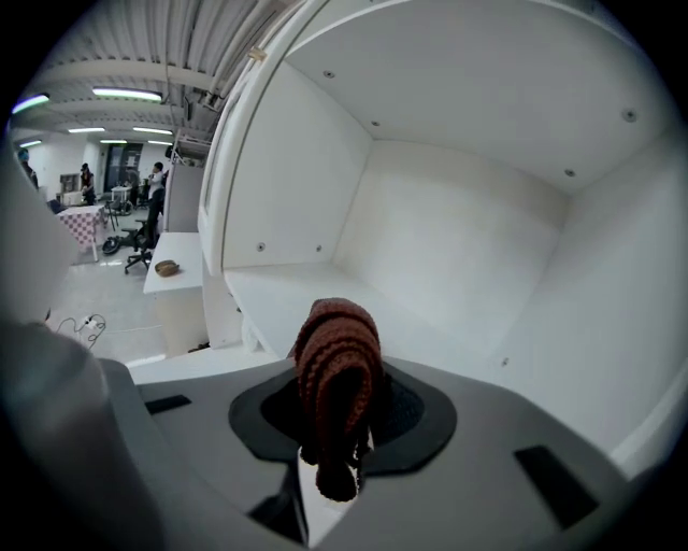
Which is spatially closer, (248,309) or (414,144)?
(248,309)

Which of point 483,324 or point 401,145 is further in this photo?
point 401,145

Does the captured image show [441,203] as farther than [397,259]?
No

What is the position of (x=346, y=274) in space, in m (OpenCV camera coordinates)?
(0.001, 0.003, 0.352)

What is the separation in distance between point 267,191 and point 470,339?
0.399 m

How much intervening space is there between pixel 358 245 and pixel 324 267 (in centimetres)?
8.7

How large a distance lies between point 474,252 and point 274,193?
322 millimetres

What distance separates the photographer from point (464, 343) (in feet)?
0.766

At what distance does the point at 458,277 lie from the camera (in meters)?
0.239

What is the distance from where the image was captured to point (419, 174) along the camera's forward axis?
254 millimetres

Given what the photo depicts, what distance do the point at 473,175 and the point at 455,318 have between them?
24.1cm

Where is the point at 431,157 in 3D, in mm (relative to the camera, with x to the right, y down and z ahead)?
(154, -209, 236)

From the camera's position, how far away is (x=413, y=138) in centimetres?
23.8

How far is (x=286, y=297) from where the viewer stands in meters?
0.205

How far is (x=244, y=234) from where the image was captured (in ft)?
0.685

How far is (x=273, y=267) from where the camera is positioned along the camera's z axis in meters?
0.262

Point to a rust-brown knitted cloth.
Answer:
(339, 383)

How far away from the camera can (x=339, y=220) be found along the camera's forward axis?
336mm
